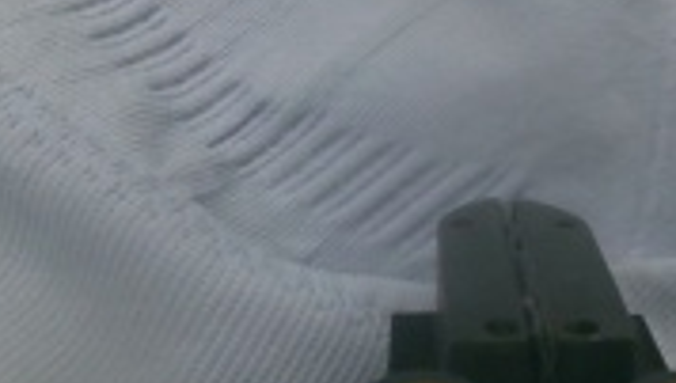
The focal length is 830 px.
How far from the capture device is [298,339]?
105mm

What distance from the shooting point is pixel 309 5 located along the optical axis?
0.578 feet

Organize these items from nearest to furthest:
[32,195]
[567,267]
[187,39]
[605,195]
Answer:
[567,267] → [32,195] → [605,195] → [187,39]

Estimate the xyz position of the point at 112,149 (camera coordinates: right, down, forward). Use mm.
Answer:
(-36, -7, 139)

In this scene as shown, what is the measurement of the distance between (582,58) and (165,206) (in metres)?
0.088

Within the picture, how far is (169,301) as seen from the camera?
0.361ft

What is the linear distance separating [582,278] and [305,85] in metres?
0.088

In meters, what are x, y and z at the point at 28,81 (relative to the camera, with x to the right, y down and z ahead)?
(-0.052, -0.019, 0.147)

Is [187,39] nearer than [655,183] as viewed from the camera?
No

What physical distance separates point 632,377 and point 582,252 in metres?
0.021

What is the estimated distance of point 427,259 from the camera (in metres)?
0.134

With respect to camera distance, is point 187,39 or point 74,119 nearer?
point 74,119

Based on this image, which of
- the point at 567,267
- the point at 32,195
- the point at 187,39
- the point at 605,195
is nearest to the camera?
the point at 567,267

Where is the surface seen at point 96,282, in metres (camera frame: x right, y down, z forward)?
(-0.032, 0.012, 0.114)

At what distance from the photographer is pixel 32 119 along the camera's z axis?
137 millimetres

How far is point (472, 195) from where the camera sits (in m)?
0.146

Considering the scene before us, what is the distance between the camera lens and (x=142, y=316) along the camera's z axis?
109 millimetres

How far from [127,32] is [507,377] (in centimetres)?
12.2

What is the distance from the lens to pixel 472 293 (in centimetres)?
8.6

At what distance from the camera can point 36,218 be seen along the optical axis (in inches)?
4.82

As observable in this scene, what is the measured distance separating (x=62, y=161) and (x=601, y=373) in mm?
88

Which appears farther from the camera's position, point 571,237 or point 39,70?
point 39,70

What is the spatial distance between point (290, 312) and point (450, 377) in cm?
3.9
